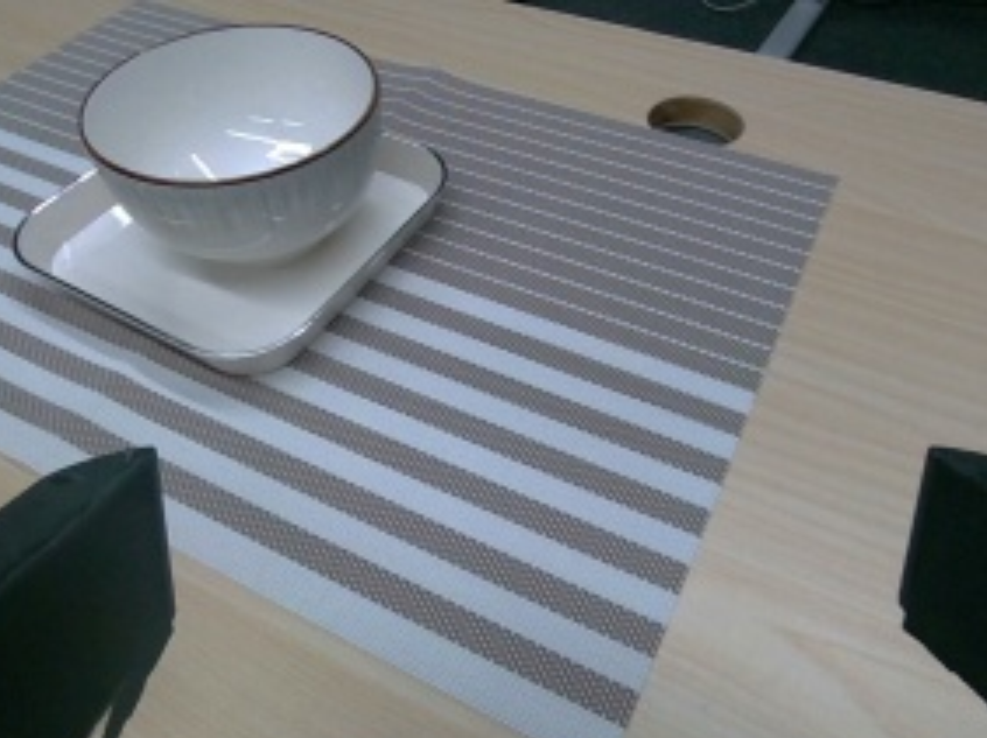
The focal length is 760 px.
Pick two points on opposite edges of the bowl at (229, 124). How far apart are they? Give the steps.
True span ≈ 11.0 cm
Opposite edges: (82, 143), (376, 143)
Apparent span = 376 - 82 = 294 px
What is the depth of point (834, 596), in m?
0.235
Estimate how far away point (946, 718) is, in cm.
21.3
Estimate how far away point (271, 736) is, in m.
0.214
